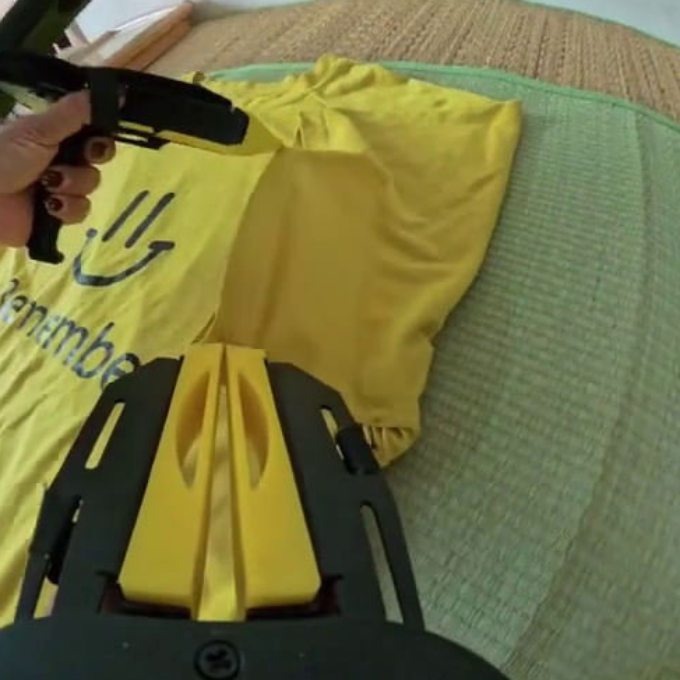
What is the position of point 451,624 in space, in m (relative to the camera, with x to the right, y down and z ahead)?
(0.064, 0.134, 0.161)

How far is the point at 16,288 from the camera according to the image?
1.129 ft

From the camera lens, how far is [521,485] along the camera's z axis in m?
0.186

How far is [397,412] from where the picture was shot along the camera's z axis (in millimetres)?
203

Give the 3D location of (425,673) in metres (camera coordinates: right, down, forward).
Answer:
(0.016, 0.047, 0.045)

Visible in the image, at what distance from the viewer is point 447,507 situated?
0.189 meters

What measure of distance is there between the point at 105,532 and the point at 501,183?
31.8cm

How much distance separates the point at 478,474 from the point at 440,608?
0.069 m

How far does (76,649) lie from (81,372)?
0.280 m

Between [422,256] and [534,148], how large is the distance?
15.7cm

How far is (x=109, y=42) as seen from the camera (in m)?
0.715

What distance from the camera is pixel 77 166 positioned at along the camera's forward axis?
0.569 feet

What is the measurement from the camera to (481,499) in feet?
0.613

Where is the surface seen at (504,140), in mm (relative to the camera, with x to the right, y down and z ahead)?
(147, -163, 302)

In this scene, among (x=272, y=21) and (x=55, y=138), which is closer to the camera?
(x=55, y=138)

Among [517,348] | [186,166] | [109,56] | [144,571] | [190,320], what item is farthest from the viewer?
[109,56]

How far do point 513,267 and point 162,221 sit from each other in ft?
0.987

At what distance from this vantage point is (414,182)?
0.973ft

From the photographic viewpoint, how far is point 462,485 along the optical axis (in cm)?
19.2

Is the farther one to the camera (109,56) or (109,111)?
(109,56)

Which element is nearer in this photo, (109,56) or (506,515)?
(506,515)

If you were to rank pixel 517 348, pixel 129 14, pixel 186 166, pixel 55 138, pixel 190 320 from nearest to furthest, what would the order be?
pixel 55 138, pixel 517 348, pixel 190 320, pixel 186 166, pixel 129 14

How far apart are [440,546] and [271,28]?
755 mm
